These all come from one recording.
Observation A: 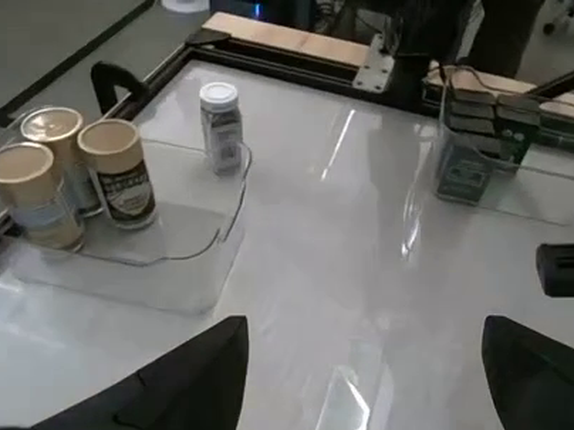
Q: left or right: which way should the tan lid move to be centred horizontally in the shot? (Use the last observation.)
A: Right
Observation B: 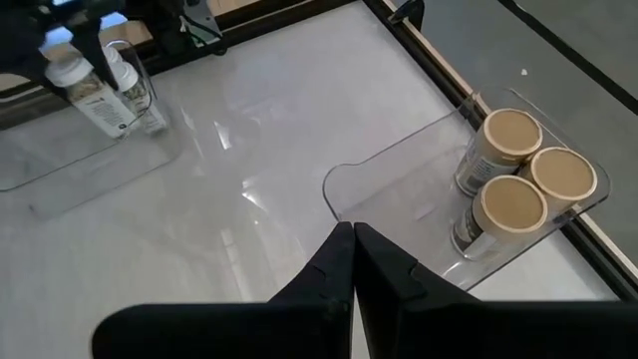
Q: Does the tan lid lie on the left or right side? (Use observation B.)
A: Right
